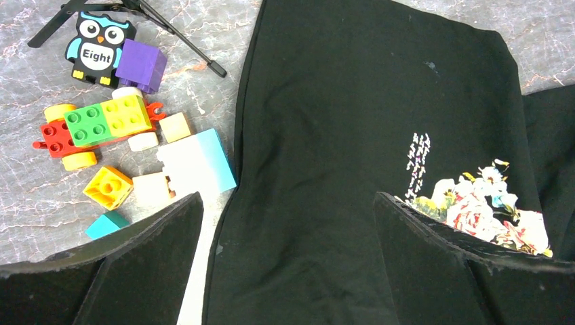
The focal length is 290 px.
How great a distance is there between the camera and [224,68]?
0.326m

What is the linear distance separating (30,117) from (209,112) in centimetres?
17.7

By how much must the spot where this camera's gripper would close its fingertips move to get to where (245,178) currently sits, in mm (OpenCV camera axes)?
(-50, -2, 172)

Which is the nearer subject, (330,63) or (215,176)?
(215,176)

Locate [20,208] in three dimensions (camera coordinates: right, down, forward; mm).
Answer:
(-276, 46, 295)

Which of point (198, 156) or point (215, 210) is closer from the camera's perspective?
point (198, 156)

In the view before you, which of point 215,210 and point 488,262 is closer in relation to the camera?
point 488,262

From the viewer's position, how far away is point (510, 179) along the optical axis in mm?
360

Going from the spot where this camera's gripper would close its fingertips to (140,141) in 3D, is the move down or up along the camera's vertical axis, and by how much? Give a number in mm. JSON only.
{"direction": "up", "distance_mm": 40}

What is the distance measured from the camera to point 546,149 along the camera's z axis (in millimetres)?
375

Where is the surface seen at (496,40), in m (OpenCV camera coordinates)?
(0.250, -0.151, 0.356)

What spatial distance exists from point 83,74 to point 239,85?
0.152 m

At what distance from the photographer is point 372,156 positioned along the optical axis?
13.90 inches

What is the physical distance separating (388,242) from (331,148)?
22.1 cm

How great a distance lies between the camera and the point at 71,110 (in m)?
0.258

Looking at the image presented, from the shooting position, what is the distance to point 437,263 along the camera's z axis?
0.280 ft

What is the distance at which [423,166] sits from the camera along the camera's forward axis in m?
0.365

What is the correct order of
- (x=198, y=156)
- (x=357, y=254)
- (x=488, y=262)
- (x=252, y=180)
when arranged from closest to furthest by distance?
1. (x=488, y=262)
2. (x=198, y=156)
3. (x=252, y=180)
4. (x=357, y=254)

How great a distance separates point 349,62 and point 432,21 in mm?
122

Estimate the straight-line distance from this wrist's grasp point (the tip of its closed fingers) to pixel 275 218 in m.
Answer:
0.187

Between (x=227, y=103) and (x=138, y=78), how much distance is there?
90 millimetres

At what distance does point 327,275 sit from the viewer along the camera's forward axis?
34.3 centimetres

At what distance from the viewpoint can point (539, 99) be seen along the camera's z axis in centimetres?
38.0

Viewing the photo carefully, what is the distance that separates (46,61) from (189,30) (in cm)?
14.6

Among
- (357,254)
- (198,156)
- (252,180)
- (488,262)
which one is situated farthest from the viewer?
(357,254)

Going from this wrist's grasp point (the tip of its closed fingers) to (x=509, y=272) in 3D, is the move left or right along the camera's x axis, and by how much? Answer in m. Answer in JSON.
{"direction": "right", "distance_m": 0.045}

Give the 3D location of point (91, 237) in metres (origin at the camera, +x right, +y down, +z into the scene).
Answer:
(-0.197, 0.073, 0.285)
